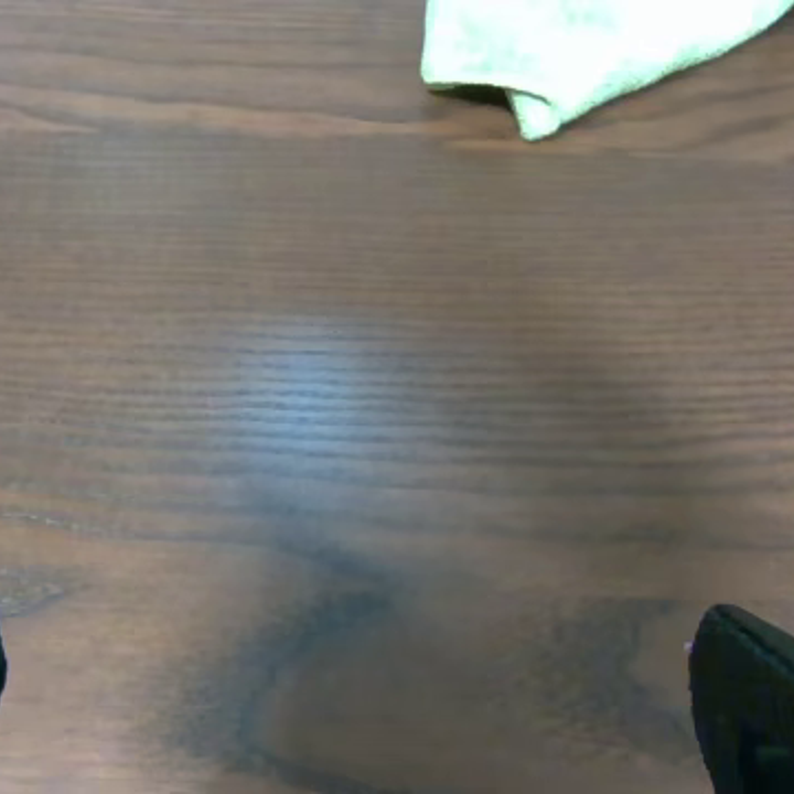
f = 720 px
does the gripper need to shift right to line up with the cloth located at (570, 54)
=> Yes
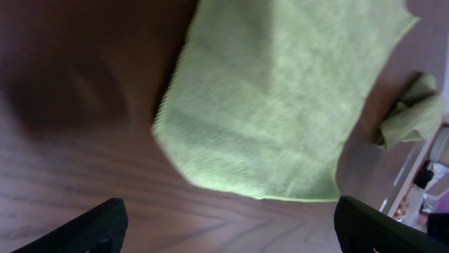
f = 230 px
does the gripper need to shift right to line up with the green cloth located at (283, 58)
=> Yes
